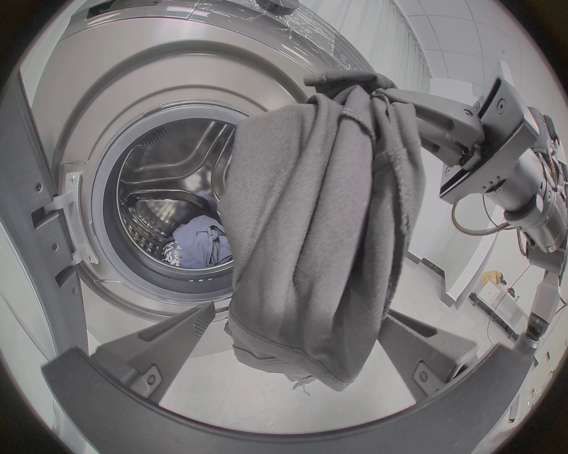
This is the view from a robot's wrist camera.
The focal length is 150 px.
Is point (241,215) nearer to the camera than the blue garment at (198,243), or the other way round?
Between point (241,215) and the blue garment at (198,243), the nearer to the camera turns out to be point (241,215).

